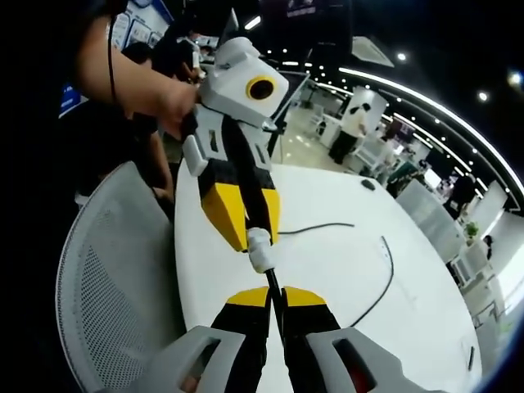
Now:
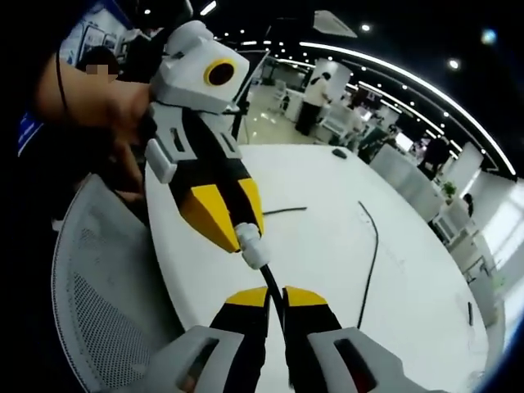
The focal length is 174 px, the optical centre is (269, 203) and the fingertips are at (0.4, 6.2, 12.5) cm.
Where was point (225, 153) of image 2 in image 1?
[255, 162]
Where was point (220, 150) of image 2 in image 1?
[251, 158]
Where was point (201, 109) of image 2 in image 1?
[241, 119]
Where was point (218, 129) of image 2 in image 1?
[253, 140]
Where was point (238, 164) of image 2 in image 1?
[265, 174]
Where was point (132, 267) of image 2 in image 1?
[148, 258]
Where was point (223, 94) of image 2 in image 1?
[262, 109]
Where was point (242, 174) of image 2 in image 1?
[267, 185]
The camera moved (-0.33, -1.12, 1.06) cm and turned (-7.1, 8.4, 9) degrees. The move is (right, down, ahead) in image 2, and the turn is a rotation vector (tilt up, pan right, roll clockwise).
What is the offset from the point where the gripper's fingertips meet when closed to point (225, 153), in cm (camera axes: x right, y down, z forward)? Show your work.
Same point in image 1: (255, 162)
Lens distortion: too large to triangulate
Depth by eye ≈ 13.3 cm
Right of the camera ≈ -3.6 cm
Down from the camera ≈ -4.0 cm
From the fingertips = (right, down, depth) - fingertips = (-3.6, -4.0, 13.3) - (0.4, 6.2, 12.5) = (-4.0, -10.2, 0.8) cm
Between the fingers? no
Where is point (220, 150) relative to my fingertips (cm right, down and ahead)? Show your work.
Same point in image 1: (251, 158)
Lens distortion: too large to triangulate
Depth by eye ≈ 13.1 cm
Right of the camera ≈ -3.9 cm
Down from the camera ≈ -4.3 cm
From the fingertips = (right, down, depth) - fingertips = (-3.9, -4.3, 13.1) - (0.4, 6.2, 12.5) = (-4.3, -10.5, 0.6) cm
Between the fingers? no
